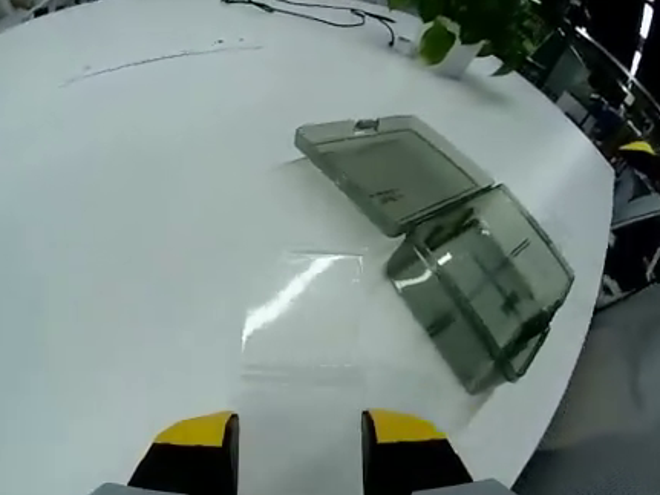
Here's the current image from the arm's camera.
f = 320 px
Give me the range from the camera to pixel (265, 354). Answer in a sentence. The distance between the camera and pixel (265, 354) comes out to 16.7 cm.
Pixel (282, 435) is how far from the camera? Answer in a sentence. Pixel (282, 435) appears at a camera distance of 14.3 cm.
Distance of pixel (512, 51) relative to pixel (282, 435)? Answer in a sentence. As the crow flies, pixel (282, 435) to pixel (512, 51) is 72.8 cm.
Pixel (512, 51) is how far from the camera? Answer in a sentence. Relative to the camera, pixel (512, 51) sits at a depth of 49.0 cm.
